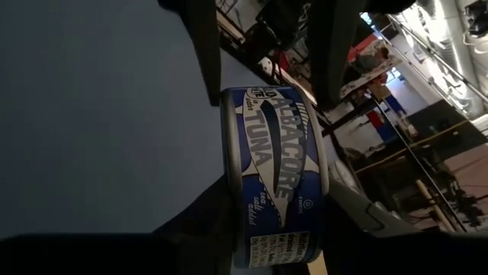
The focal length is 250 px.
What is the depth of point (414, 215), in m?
2.435
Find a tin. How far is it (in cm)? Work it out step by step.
Pixel: (275, 163)
Edge pixels: (228, 179), (327, 169)
Apparent size = sqrt((327 - 228)^2 + (179 - 169)^2) = 100 px
Actual size: about 3.1 cm
Depth = focal length * actual size / apparent size = 250 * 3.1 / 100 = 7.8 cm
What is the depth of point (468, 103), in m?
4.447
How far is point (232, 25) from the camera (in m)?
0.591
